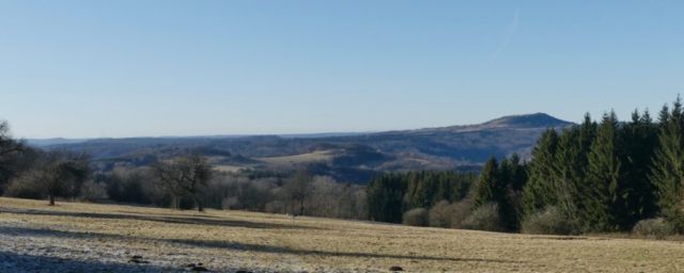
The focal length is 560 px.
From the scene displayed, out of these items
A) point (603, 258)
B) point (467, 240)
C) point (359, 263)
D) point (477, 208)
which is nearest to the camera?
point (359, 263)

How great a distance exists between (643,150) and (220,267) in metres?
53.9

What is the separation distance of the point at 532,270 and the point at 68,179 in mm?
58770

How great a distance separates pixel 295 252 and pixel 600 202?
4250cm

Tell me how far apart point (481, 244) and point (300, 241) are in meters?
11.7

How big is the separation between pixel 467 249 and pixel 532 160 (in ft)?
163

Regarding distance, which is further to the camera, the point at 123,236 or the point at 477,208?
the point at 477,208

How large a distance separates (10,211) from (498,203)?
5853 centimetres

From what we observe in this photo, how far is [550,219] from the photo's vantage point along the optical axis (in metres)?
58.4

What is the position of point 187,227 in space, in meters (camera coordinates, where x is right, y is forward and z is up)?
(-11.20, 40.69, -6.63)

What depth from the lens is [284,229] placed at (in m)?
46.5

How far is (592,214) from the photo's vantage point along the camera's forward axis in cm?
6012

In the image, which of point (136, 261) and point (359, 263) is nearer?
point (136, 261)

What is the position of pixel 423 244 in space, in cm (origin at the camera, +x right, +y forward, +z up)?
(514, 3525, -682)

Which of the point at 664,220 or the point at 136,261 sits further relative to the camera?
the point at 664,220

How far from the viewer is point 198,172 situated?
72.9 meters

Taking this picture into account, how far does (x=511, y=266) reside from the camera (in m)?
25.0

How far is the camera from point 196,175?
240 ft

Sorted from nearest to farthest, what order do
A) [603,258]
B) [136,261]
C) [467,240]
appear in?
1. [136,261]
2. [603,258]
3. [467,240]

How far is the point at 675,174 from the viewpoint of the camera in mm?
52219

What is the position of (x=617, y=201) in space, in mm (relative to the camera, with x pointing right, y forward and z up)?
(28468, 58031, -6689)

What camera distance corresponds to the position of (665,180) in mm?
53094

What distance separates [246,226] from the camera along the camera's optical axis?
48.4 meters
